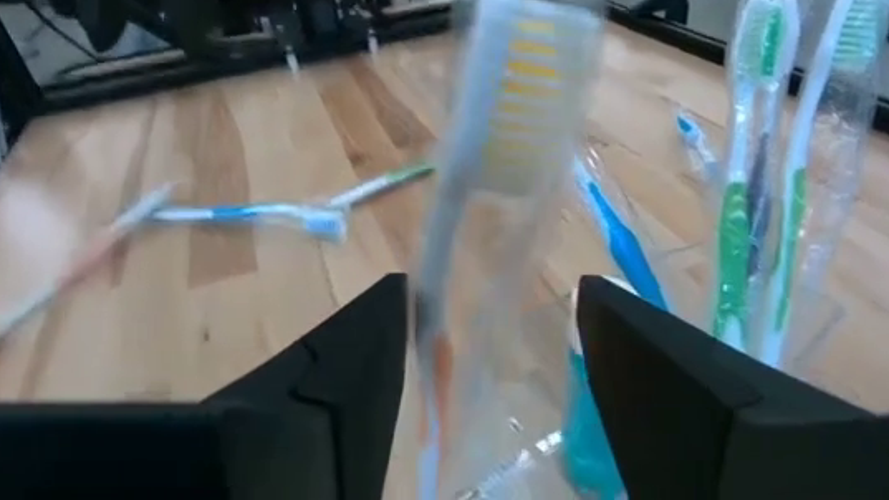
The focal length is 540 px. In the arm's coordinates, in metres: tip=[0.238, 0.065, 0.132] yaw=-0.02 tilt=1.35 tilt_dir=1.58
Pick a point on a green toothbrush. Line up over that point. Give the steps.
Green toothbrush: pixel (856, 28)
Spot straight below the gripper: below the image
Offset right in the image: about 0.128 m
Offset up in the image: about 0.099 m
Image right, in the arm's axes = (cos(yaw), sin(yaw)) = (cos(-0.02), sin(-0.02)) = (1.000, -0.020)
Image up, in the arm's axes = (-sin(yaw), cos(yaw)) = (0.020, 1.000)
Move = offset right * image right + offset up * image up = 0.128 * (1.000, -0.020) + 0.099 * (0.020, 1.000) = (0.130, 0.096) m
New position = tip + move = (0.238, 0.065) + (0.130, 0.096) = (0.368, 0.161) m
Length of the move = sqrt(0.130^2 + 0.096^2) = 0.162 m
Lined up to begin with (within 0.02 m)? 0.162 >= 0.02, so no
